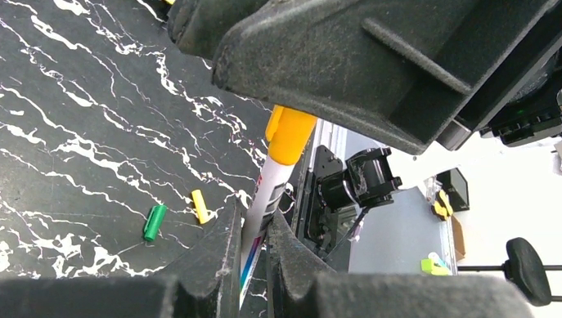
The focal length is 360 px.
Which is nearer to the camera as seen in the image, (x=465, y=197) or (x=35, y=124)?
(x=35, y=124)

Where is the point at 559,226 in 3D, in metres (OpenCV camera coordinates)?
(1.660, 0.408, 2.188)

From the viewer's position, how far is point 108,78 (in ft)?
1.349

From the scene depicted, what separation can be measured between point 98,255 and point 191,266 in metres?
0.306

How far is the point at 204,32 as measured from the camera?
74 mm

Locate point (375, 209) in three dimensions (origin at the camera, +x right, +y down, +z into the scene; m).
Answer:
(0.197, 0.107, 0.750)

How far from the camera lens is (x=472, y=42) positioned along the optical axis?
10.7 cm

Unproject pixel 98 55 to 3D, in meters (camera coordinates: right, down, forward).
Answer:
(-0.219, -0.124, 0.413)

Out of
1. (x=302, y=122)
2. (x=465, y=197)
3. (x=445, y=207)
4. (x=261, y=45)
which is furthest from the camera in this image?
(x=465, y=197)

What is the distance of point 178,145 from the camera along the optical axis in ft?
1.475

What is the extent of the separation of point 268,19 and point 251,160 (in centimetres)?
47.6

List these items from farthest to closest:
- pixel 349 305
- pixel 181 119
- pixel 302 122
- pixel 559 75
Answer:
1. pixel 181 119
2. pixel 559 75
3. pixel 302 122
4. pixel 349 305

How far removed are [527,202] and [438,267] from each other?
2.017m

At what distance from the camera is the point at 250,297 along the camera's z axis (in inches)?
17.44

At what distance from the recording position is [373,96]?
0.103 metres

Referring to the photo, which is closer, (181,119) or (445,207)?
(181,119)

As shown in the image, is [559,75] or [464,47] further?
[559,75]

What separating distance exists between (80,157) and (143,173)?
0.070 metres

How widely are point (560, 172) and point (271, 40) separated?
2942mm

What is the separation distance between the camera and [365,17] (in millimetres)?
78

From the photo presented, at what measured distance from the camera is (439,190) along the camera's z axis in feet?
3.330

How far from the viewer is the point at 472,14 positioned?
10.6 cm
